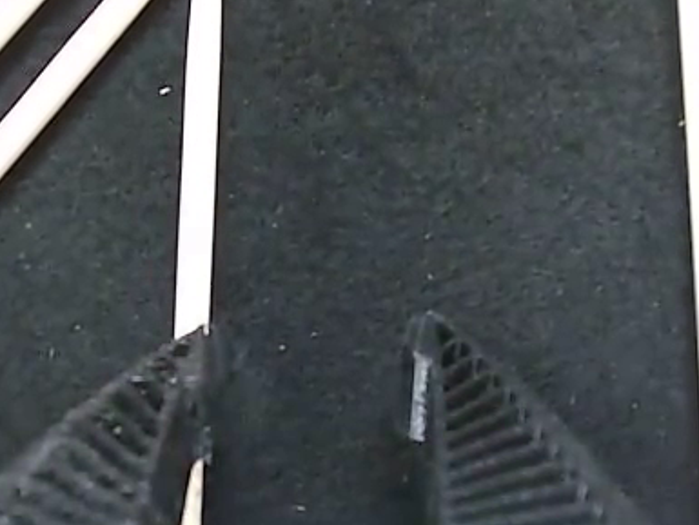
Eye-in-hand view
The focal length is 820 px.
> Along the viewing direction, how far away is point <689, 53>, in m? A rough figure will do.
Approximately 0.15m
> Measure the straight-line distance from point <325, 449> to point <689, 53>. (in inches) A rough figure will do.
Approximately 4in
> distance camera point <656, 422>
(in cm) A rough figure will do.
Approximately 14cm
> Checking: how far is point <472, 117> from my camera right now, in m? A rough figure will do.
Approximately 0.14m
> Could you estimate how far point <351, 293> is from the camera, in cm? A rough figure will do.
Approximately 14cm
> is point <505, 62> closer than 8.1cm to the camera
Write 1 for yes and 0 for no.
0
